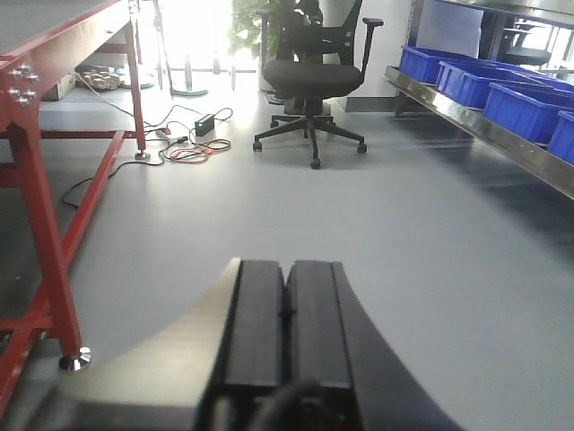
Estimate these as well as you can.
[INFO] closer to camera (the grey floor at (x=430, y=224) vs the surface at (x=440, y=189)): the grey floor at (x=430, y=224)
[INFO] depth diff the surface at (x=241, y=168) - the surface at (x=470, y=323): 88cm
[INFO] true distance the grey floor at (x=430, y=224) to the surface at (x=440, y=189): 36cm
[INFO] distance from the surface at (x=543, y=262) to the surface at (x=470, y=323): 53cm
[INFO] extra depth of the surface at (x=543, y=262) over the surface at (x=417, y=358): 45cm
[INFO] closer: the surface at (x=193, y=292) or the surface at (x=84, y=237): the surface at (x=193, y=292)
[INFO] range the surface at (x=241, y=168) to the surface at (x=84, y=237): 84cm
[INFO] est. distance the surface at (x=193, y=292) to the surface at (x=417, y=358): 69cm
